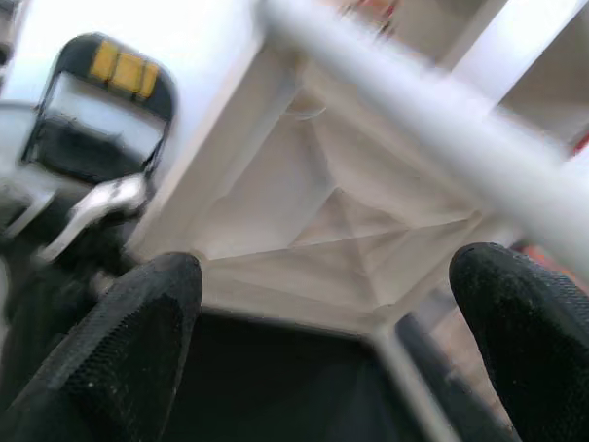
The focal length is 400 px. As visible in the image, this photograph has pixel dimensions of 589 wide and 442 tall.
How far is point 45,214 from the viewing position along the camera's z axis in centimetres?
33.8

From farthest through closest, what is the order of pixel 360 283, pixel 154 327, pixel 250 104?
pixel 360 283, pixel 250 104, pixel 154 327

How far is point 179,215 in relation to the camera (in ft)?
1.228

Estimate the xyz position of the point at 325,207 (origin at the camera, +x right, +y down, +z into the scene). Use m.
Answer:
(0.035, -0.015, 0.447)

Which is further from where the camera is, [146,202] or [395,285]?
[395,285]

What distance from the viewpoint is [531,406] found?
73mm

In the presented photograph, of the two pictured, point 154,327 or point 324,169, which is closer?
point 154,327

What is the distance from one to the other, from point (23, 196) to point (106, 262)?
0.290 ft

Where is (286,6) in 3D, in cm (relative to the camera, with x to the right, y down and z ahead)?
(-0.5, -14.8, 27.2)

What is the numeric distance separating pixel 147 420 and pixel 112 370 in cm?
1.7

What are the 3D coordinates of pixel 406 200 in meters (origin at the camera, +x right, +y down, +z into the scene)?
(0.138, -0.026, 0.492)

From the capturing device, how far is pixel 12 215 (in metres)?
0.322

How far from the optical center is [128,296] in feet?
0.236

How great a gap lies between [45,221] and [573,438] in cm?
37.8

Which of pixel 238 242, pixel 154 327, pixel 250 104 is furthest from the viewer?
pixel 238 242

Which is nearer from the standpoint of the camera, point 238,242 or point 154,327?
point 154,327

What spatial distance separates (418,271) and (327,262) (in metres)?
0.181

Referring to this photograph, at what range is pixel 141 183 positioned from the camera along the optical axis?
0.382m

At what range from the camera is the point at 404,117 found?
8.77 inches

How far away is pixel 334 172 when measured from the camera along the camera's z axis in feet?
1.364

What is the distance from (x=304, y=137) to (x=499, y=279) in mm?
309

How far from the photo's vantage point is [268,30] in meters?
0.286
